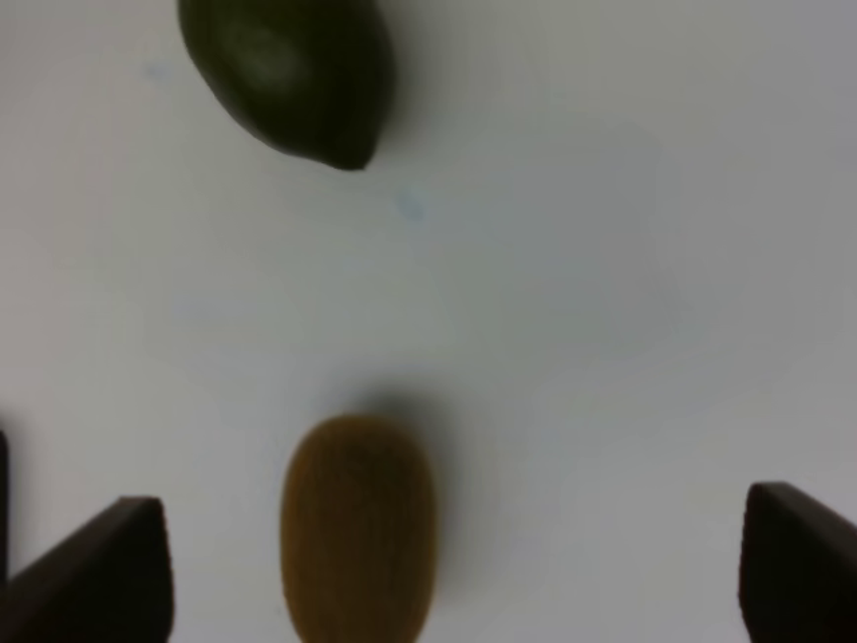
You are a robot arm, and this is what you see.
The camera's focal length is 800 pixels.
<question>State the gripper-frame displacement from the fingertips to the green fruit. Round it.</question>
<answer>4 cm to the left, 5 cm up and 14 cm forward to get there.</answer>
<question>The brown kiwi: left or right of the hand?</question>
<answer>It's left for the brown kiwi.</answer>
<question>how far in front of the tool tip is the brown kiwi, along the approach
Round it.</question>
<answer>11 cm along the approach axis.</answer>
